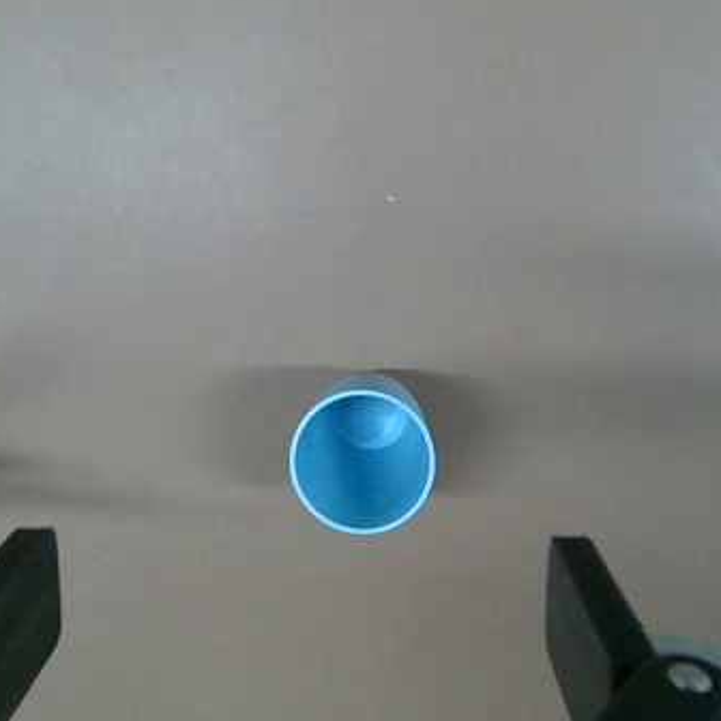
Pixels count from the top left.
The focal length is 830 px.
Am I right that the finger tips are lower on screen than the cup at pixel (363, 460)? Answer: Yes.
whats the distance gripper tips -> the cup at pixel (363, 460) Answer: Around 38.1 centimetres, I'd say.
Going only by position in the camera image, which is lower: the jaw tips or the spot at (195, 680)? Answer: The spot at (195, 680) is lower in the camera image.
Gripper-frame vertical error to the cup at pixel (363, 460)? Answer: It's 9.6 centimetres down.
